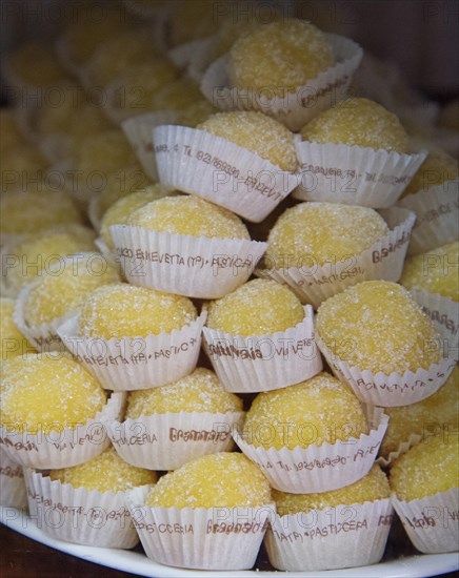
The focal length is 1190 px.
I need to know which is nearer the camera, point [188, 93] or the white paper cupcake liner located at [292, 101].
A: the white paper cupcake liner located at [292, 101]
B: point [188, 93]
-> A
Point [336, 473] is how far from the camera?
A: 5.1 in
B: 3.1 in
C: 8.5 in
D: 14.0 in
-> D
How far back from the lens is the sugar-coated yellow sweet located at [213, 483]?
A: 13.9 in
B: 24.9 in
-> A
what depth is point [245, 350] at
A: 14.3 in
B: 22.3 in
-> A
